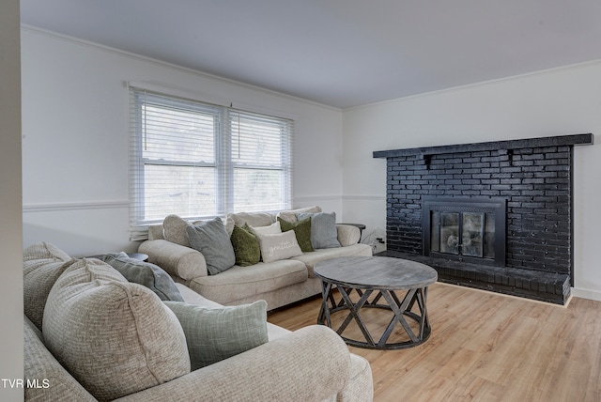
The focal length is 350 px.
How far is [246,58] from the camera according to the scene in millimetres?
3404

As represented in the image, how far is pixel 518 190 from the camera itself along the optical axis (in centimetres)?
395

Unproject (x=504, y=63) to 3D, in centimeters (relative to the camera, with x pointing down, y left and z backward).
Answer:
(-139, -206, -356)

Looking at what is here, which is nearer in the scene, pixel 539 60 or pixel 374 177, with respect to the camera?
pixel 539 60

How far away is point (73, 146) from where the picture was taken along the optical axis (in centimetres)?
299

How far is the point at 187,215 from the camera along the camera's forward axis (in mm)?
3762

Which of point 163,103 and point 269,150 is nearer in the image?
point 163,103

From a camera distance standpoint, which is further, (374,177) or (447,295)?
(374,177)

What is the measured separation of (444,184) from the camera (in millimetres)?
4508

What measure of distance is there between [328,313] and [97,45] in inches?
118

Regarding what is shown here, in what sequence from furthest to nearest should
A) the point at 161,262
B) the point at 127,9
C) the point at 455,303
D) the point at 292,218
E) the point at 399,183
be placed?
the point at 399,183
the point at 292,218
the point at 455,303
the point at 161,262
the point at 127,9

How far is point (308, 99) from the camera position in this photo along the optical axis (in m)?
4.97

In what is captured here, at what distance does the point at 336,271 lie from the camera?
2771 mm

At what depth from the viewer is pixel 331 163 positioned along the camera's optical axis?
5531 millimetres

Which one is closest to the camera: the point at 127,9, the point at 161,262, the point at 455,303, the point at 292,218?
the point at 127,9

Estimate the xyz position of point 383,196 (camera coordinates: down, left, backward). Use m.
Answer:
(-0.06, -1.23, -5.22)

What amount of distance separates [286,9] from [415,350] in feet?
8.35

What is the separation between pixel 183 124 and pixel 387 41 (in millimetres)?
2160

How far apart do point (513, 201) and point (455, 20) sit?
2.29 m

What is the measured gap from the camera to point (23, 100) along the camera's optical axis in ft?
9.07

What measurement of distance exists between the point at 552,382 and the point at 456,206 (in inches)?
101

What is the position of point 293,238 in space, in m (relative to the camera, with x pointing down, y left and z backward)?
(0.38, 0.07, -3.62)

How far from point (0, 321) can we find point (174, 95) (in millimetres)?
3321
